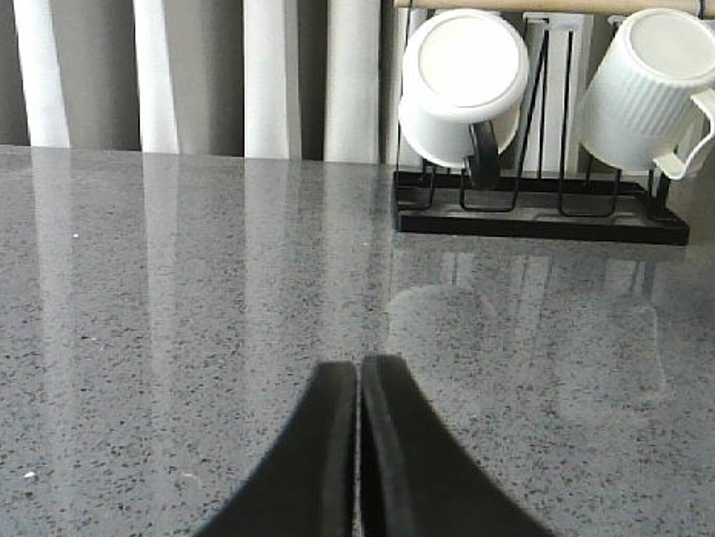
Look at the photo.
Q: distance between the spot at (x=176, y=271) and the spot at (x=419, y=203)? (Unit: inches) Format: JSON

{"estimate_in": 9}

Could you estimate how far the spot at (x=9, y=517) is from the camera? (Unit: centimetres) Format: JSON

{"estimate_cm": 28}

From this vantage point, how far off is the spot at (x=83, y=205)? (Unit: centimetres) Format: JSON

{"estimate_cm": 61}

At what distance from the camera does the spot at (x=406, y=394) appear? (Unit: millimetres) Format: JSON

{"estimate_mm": 99}

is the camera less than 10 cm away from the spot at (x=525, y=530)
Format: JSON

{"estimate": true}

